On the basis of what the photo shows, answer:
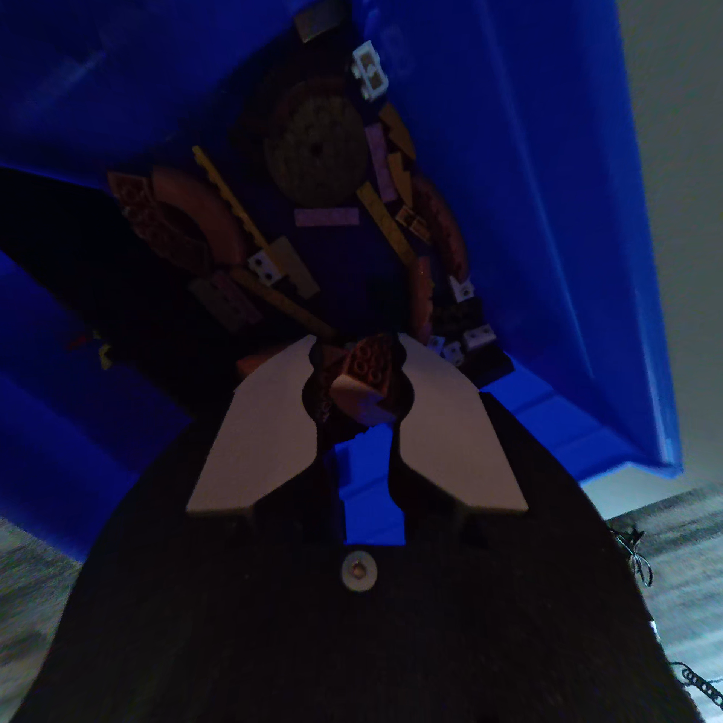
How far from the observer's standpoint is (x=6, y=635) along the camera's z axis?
138.0 centimetres

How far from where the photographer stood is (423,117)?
119 millimetres

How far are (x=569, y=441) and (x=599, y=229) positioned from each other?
8.9 centimetres

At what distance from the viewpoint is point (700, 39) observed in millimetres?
137

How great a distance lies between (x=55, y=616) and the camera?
4.382ft

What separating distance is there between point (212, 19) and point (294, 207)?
2.50 inches

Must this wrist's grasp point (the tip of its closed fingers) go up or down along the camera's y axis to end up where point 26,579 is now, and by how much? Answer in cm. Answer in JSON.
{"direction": "down", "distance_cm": 91.0}

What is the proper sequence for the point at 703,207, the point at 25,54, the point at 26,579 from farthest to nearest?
the point at 26,579
the point at 703,207
the point at 25,54

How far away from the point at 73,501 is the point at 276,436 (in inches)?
7.60

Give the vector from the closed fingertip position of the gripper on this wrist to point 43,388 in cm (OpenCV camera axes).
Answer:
(-19.1, 2.7, 4.0)

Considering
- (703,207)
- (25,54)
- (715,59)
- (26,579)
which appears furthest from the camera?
(26,579)

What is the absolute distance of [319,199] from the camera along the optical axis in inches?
5.65

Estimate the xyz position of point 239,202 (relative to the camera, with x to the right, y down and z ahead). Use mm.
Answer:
(-59, -77, 146)

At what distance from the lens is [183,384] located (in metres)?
0.114

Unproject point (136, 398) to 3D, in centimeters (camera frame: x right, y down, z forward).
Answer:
(-14.2, 2.3, 19.2)

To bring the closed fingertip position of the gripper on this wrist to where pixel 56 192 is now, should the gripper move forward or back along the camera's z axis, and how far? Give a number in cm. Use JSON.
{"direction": "back", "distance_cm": 3.1}

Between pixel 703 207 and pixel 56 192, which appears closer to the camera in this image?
pixel 56 192

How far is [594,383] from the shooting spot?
117mm

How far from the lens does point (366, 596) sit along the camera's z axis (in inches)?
1.83

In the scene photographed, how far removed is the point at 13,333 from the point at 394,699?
246 mm

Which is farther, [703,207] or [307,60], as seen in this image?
[703,207]

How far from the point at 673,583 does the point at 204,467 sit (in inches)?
85.23

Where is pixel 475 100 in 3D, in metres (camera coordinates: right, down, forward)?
(0.034, -0.078, 0.090)

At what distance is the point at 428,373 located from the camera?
101 millimetres

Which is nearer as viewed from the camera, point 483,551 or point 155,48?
point 483,551

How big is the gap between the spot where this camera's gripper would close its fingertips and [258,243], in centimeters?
6.9

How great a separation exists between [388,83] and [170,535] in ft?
0.551
